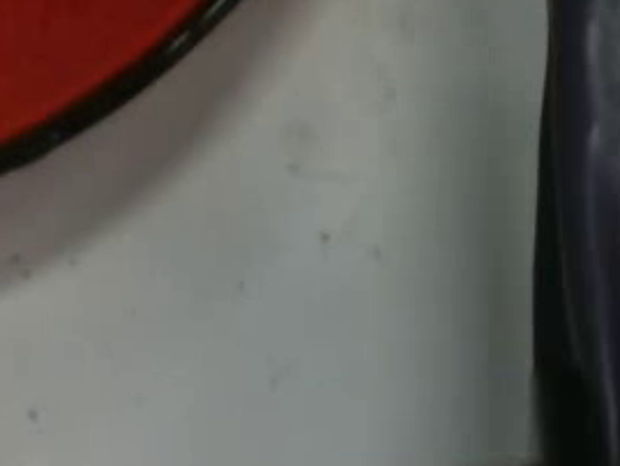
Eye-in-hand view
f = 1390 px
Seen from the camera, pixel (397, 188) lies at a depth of 0.269m.
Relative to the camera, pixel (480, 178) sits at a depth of 0.266m.
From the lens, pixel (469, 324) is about 0.260m away.
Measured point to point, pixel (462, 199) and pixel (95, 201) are 0.073m apart.
